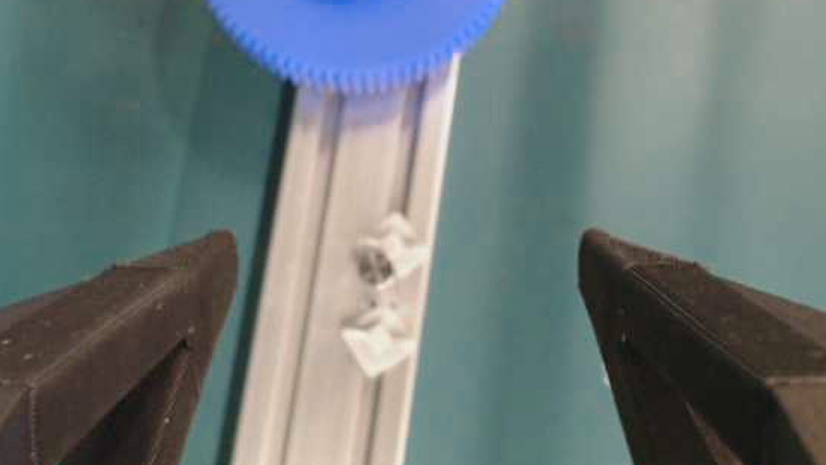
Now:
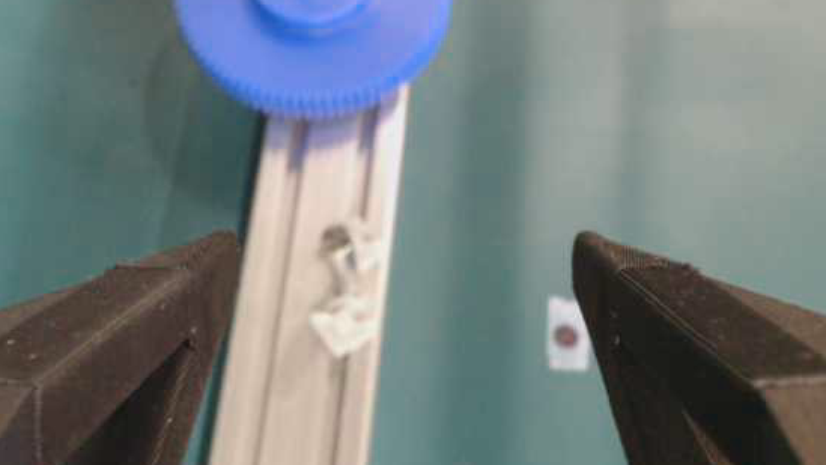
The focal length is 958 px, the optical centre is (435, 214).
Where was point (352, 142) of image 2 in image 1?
[395, 119]
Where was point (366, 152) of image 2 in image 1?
[410, 133]
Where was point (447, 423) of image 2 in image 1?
[488, 447]
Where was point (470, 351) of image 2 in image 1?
[517, 366]
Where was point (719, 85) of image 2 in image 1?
[822, 53]
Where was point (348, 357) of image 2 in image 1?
[382, 378]
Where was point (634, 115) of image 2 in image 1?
[720, 88]
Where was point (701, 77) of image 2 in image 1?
[801, 43]
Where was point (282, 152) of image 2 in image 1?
[313, 127]
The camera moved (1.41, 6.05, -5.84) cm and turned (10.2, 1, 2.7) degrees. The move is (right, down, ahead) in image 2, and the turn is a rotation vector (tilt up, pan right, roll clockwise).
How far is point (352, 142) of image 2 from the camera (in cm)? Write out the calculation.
Match in image 1: (395, 119)
Lens distortion: small
Corrected for the turn = (395, 119) rotated by (-10.2, -1, -2.7) degrees = (378, 292)
Shift in y = 292 − 142 = 150 px
Pixels from centre = 292 − 214 = 78 px
Depth = (focal length × move down − pixels from centre × move ahead) / shift = (958 × 6.05 − 78 × (-5.84)) / 150 = (5795.9 − (-455.52)) / 150 = 6251.42 / 150 = 41.7 cm
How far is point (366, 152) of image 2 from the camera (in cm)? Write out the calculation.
Match in image 1: (410, 133)
Lens distortion: small
Corrected for the turn = (410, 133) rotated by (-10.2, -1, -2.7) degrees = (393, 306)
Shift in y = 306 − 152 = 154 px
Pixels from centre = 306 − 214 = 92 px
Depth = (focal length × move down − pixels from centre × move ahead) / shift = (958 × 6.05 − 92 × (-5.84)) / 154 = (5795.9 − (-537.28)) / 154 = 6333.18 / 154 = 41.1 cm
